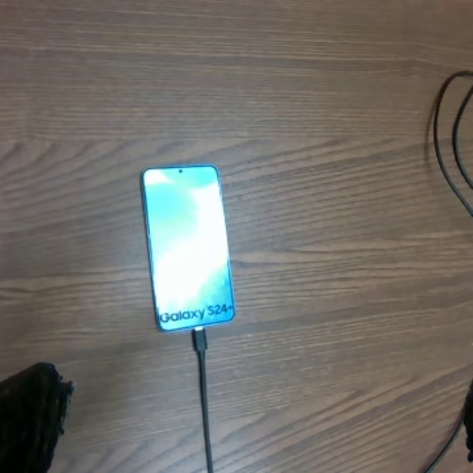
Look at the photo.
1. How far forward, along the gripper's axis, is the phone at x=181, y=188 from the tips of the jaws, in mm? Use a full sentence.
The fingertips would come level with the phone at x=181, y=188 after a forward move of 323 mm.
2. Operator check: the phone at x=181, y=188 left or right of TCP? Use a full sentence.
In the photo, the phone at x=181, y=188 is found to the left of the gripper.
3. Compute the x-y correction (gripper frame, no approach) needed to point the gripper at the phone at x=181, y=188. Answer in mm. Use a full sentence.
The alignment correction needed for the phone at x=181, y=188 in the gripper's frame is 88 mm left and 68 mm down.
